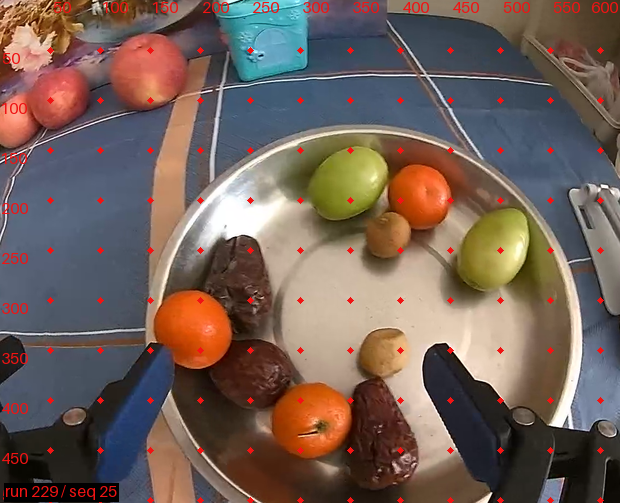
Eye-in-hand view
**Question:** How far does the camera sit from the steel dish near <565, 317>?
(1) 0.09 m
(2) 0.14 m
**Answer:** (2)

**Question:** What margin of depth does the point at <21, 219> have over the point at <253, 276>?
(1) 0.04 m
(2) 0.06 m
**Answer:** (2)

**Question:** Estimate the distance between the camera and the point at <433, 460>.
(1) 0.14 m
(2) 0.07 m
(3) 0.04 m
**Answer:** (1)

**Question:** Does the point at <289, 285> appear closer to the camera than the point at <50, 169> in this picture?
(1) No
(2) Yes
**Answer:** (2)

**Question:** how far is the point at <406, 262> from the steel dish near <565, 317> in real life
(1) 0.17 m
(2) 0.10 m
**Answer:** (2)

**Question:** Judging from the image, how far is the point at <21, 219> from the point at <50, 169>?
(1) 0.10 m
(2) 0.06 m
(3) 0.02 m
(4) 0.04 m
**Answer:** (2)

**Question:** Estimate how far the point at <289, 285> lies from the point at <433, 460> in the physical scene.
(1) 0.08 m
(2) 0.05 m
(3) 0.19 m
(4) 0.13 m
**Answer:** (4)

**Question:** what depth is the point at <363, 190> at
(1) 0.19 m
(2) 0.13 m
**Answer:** (1)

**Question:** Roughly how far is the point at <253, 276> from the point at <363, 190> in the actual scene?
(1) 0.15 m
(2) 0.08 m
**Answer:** (2)

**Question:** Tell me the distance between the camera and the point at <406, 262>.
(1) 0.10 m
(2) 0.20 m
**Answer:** (2)

